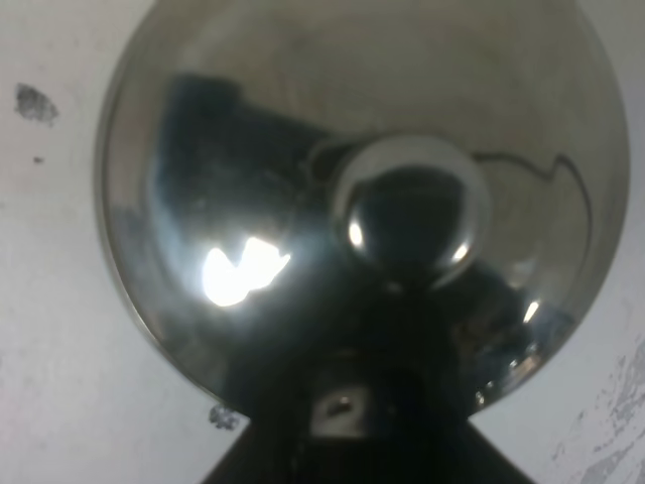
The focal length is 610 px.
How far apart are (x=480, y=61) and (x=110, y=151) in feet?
0.35

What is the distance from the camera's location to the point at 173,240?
0.556 ft

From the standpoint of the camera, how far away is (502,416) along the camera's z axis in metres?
0.19

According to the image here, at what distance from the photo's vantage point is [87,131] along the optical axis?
0.542 feet

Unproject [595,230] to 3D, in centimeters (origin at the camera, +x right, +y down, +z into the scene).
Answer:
(8.3, -0.5, 18.6)

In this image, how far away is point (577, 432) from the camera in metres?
0.20

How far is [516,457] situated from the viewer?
0.20m

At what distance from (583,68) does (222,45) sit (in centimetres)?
10.3

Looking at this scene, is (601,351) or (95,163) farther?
(601,351)

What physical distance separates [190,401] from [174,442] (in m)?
0.01

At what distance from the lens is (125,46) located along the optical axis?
0.16m

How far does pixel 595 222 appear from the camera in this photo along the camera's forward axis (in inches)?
7.29

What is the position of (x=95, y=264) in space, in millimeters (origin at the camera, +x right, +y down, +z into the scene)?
(-64, 5, 172)

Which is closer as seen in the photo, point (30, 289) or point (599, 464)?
point (30, 289)

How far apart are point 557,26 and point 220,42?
0.10 meters

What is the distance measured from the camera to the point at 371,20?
16.8 cm
